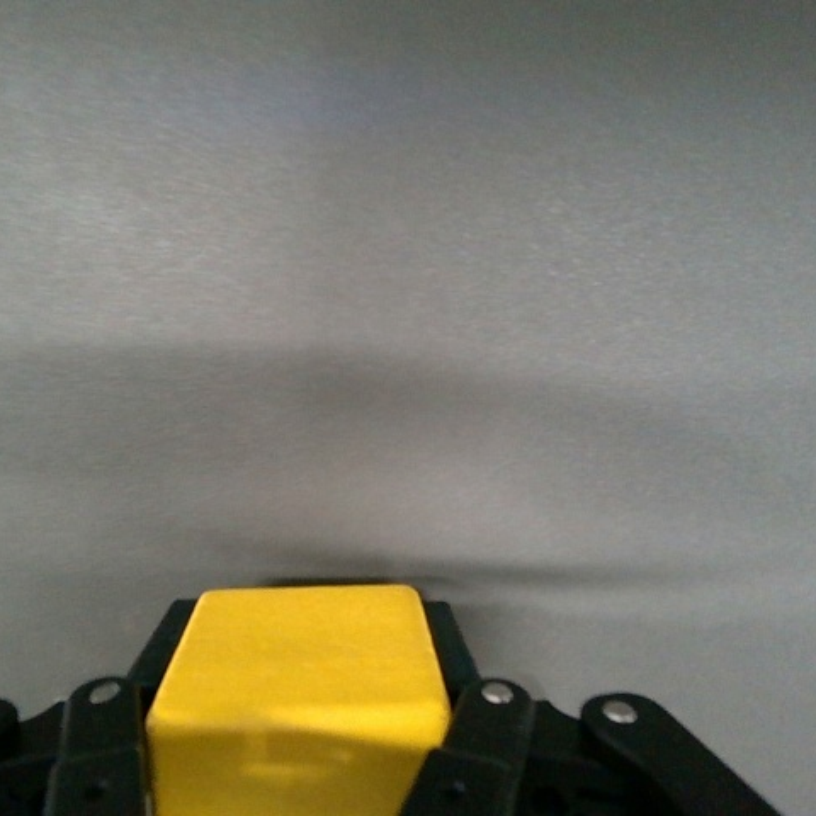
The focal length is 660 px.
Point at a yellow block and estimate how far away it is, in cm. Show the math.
Pixel: (300, 701)
Opposite edges: (155, 700), (447, 700)
Apparent span = 447 − 155 = 292 px
Real span ≈ 4.8 cm
Distance = focal length × real span / apparent span = 660 × 4.8 / 292 = 10.8 cm
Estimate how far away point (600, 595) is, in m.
0.162
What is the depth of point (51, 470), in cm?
16.4
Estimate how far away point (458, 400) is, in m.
0.156
